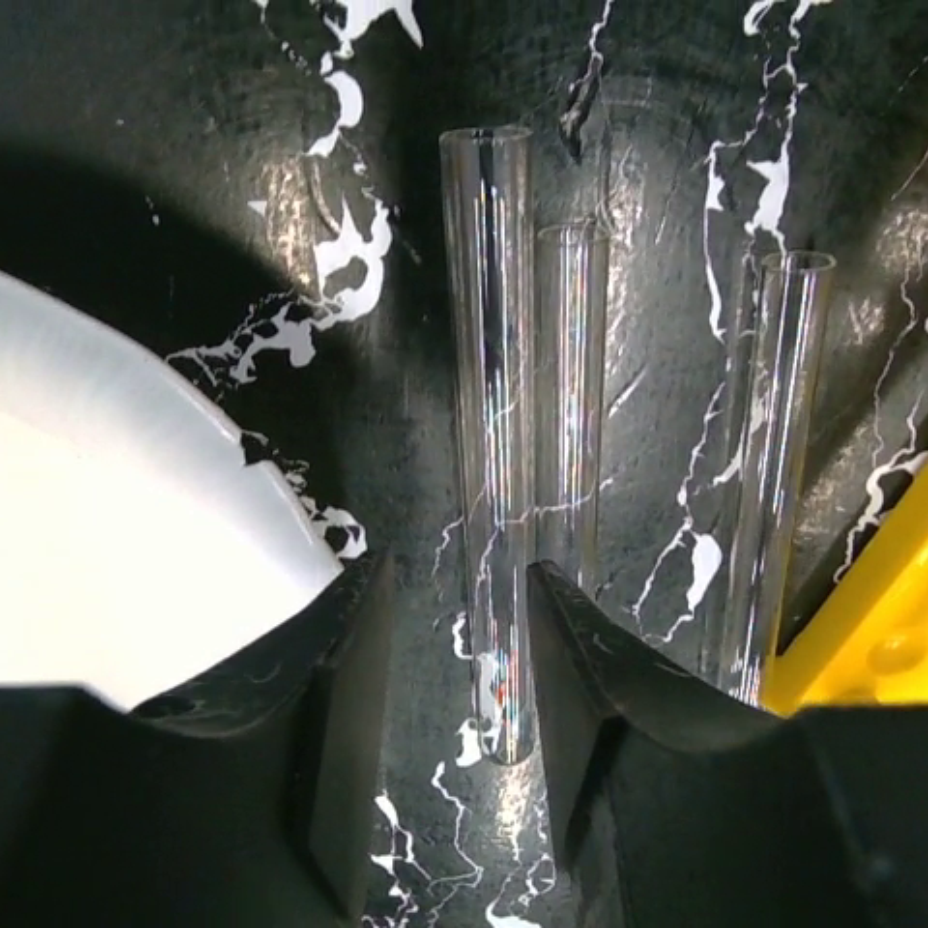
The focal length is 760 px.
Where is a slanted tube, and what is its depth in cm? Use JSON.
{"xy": [795, 279], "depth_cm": 16.9}
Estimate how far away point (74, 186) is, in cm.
15.5
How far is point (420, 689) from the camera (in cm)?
23.3
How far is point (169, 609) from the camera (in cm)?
19.0
